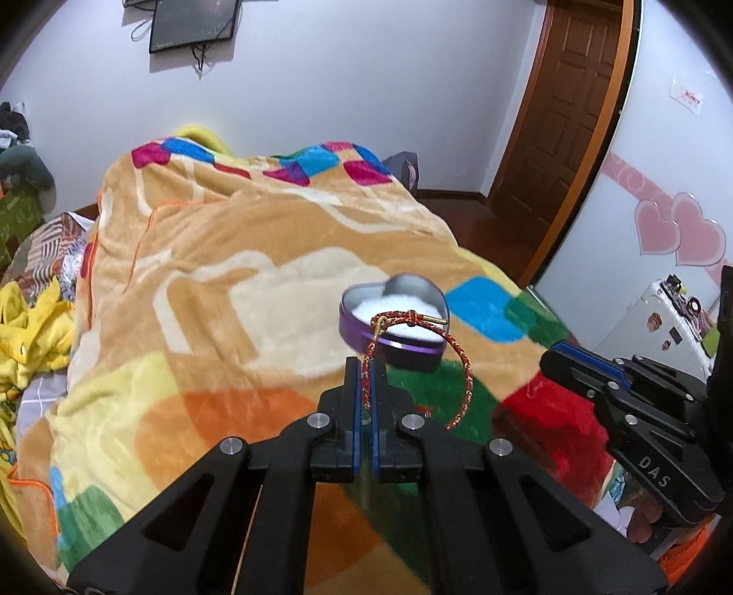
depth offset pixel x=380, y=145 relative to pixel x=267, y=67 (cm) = 58.0
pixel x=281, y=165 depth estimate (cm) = 71.3
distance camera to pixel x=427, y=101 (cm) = 138.6
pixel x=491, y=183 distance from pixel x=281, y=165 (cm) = 189.3
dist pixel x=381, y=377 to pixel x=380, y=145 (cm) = 168.9
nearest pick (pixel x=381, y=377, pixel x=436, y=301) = pixel x=381, y=377
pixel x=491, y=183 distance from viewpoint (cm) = 201.4
